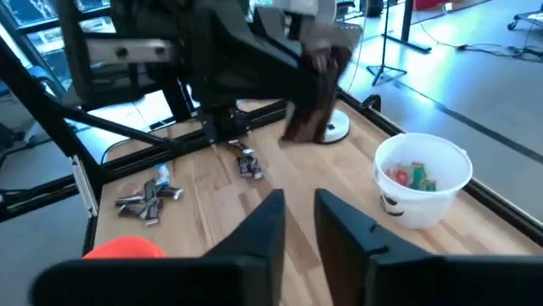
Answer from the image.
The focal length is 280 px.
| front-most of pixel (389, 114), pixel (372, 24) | pixel (389, 114) |
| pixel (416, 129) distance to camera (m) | 2.04 |
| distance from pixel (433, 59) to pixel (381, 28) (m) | 0.96 |
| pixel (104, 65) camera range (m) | 0.14 |
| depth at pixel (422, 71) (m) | 2.67 |
